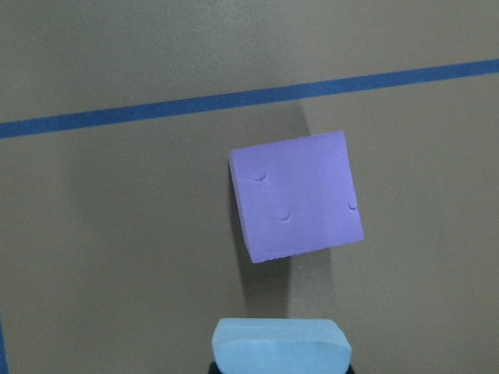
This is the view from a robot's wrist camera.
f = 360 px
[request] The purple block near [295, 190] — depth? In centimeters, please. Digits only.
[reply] 18.9
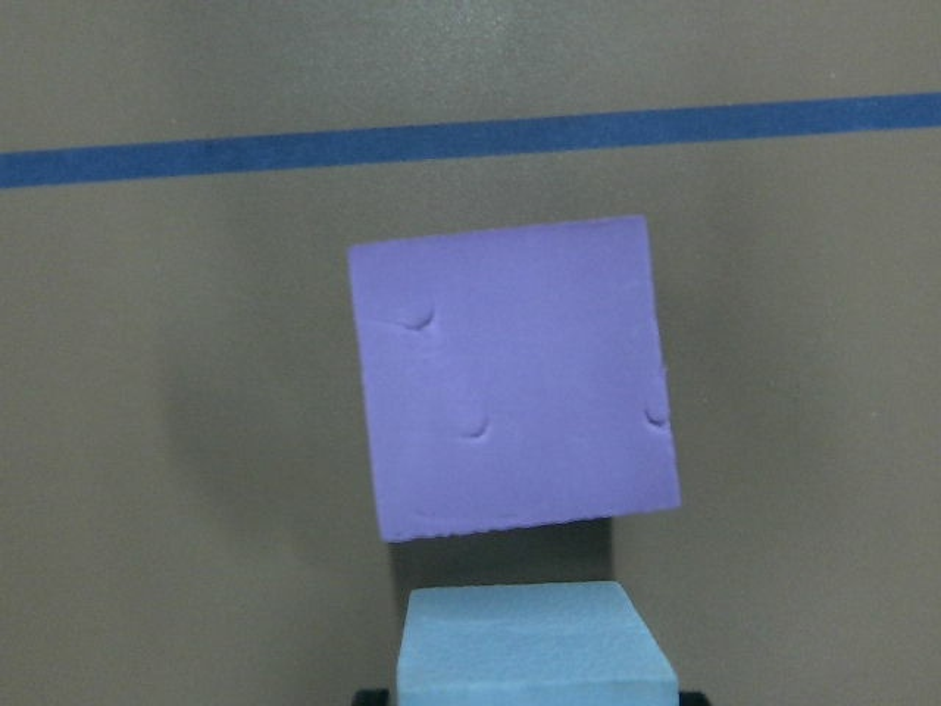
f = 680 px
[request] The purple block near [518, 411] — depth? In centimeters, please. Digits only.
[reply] 13.7
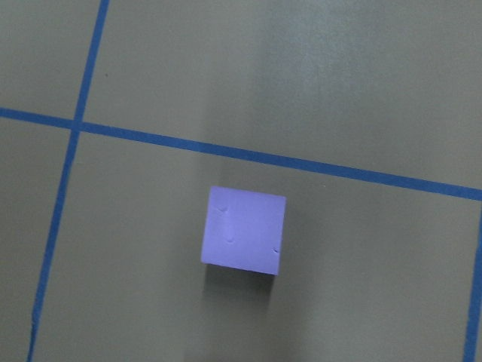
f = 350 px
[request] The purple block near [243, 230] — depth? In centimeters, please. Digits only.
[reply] 27.9
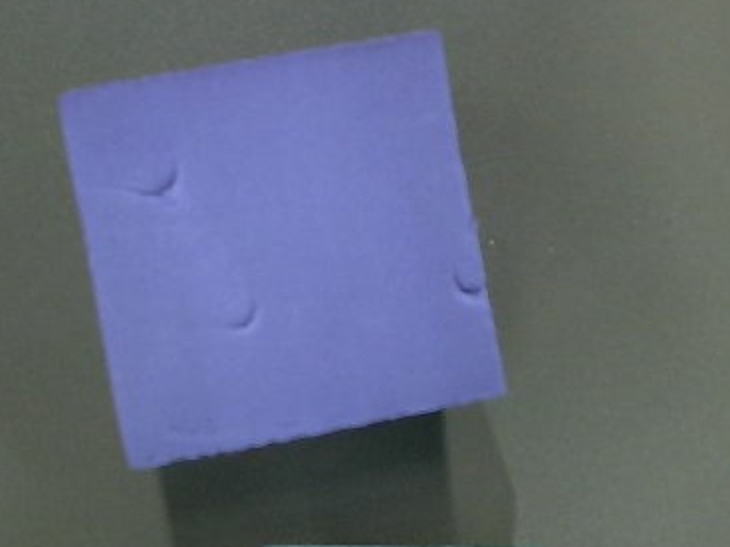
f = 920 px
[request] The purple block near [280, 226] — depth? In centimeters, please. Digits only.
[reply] 14.4
